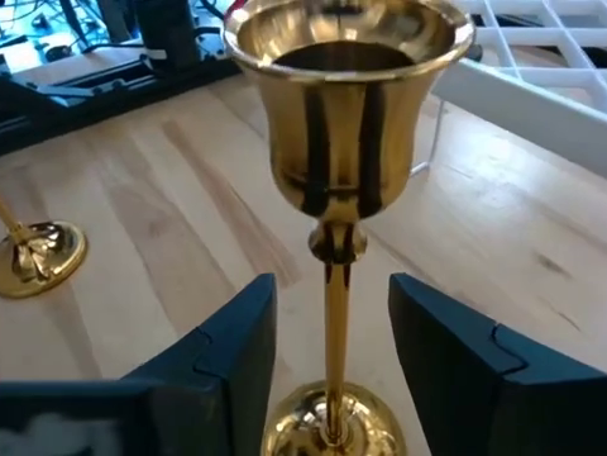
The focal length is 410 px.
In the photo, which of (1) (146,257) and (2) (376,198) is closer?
(2) (376,198)

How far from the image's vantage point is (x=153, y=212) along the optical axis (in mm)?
315

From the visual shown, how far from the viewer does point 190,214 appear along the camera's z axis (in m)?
0.311

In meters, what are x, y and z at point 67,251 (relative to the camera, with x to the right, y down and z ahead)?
(-0.161, 0.016, 0.281)

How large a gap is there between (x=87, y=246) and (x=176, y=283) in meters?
0.080

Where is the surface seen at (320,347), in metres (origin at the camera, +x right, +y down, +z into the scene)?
(0.009, 0.066, 0.230)

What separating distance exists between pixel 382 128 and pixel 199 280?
0.752 feet

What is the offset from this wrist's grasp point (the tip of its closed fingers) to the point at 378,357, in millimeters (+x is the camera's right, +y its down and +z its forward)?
(30, 52, 115)

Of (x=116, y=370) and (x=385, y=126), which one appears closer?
(x=385, y=126)

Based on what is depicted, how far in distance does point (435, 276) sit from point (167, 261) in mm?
176

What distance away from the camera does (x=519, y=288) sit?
0.249 m

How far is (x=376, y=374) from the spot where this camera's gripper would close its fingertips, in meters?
0.127

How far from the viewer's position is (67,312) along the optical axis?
25.6cm

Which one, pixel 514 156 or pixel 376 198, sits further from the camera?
pixel 514 156

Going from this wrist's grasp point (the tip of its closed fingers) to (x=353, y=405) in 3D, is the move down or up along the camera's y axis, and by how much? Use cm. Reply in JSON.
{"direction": "down", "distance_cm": 6.6}

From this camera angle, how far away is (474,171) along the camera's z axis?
32.8 cm

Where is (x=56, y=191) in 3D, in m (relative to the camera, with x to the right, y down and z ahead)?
(-0.205, -0.030, 0.340)

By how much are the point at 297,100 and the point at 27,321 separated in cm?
27.2

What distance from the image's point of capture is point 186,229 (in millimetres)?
300

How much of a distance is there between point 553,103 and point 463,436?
88 millimetres

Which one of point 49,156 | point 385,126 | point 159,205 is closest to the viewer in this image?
point 385,126

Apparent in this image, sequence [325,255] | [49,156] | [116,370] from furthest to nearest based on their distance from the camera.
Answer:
[49,156] → [116,370] → [325,255]

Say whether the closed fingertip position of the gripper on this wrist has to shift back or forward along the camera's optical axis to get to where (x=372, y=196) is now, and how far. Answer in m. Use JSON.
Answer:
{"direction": "back", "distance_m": 0.042}

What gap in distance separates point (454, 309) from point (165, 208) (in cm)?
27.3

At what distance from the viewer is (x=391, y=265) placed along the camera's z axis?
0.877ft

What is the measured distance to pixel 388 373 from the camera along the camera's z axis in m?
0.218

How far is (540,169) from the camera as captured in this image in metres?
0.325
